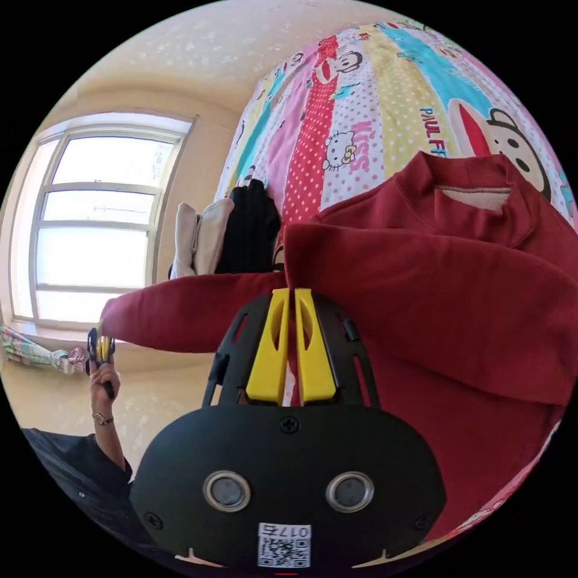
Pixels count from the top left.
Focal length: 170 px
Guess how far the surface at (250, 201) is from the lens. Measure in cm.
36.4 centimetres or so.
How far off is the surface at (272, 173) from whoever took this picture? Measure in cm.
It's roughly 38.5 centimetres from the lens.
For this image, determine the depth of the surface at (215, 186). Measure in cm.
Roughly 112.7 centimetres.
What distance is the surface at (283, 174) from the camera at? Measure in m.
Maybe 0.350 metres.
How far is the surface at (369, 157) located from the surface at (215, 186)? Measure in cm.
Best guess: 133.7 centimetres.
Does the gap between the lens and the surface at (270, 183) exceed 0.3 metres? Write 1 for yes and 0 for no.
1
